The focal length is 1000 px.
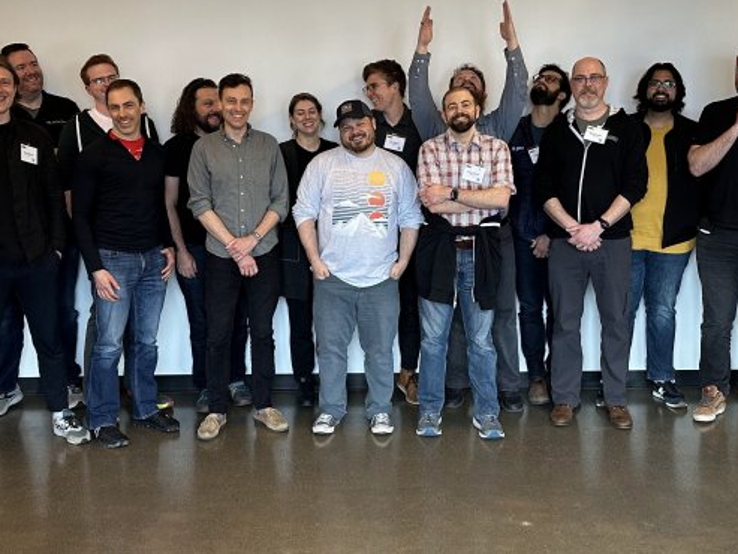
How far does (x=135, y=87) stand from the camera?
4695 millimetres

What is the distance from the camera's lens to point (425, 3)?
568cm

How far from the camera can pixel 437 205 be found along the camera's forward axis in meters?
4.76

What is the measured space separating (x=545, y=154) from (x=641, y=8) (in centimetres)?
133

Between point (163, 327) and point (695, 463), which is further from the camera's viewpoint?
point (163, 327)

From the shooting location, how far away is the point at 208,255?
4985mm

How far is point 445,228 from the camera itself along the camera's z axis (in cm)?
483

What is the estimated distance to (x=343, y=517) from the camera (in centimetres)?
406

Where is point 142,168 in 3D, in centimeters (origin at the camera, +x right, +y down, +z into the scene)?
(-109, -52, 482)

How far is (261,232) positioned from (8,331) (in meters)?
1.54

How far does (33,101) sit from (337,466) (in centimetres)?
256

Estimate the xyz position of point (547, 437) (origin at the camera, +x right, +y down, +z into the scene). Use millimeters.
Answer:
(880, 791, 4944)

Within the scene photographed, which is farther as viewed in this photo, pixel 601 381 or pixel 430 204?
pixel 601 381

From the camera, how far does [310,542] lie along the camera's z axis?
12.6ft

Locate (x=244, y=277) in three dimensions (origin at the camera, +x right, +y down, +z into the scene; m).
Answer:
(-0.62, 0.00, 5.02)

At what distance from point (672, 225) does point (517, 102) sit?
1032 millimetres

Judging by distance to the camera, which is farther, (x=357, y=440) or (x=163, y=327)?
(x=163, y=327)

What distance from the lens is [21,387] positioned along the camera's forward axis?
19.2 ft

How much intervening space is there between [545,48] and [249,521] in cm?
318

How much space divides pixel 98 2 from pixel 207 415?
8.05ft

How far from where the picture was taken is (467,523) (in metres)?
3.98
